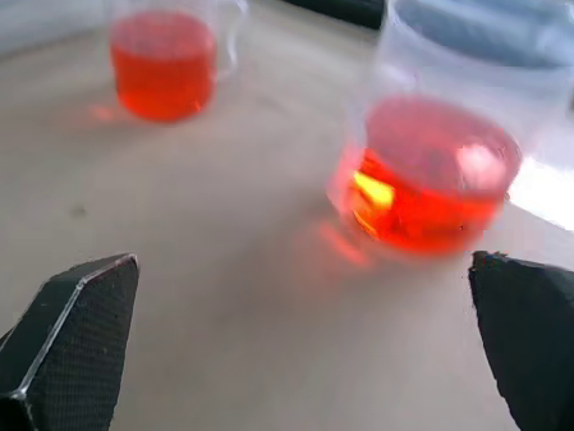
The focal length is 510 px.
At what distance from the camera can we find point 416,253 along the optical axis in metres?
0.24

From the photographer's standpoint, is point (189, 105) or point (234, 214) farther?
point (189, 105)

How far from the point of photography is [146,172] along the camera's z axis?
0.27m

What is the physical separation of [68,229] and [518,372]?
203mm

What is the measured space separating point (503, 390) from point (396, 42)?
0.493ft

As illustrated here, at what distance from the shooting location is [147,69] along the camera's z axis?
286 millimetres

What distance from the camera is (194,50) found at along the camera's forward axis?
289 mm

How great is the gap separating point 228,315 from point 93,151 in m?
0.14

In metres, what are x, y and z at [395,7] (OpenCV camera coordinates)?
(0.045, -0.086, 0.219)

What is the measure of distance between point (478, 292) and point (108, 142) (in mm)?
235

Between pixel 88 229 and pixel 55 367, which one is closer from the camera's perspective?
pixel 55 367

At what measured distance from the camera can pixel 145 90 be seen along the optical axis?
11.58 inches

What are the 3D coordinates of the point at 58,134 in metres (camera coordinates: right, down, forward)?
(-0.130, -0.046, 0.283)

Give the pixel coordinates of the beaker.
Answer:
[444,156]

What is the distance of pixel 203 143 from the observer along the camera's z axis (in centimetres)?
28.9

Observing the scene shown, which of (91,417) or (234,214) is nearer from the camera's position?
(91,417)

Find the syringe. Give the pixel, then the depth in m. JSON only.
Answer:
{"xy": [14, 15], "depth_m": 0.340}

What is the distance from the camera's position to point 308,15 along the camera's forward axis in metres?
0.43

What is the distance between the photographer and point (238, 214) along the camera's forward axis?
24.7 centimetres
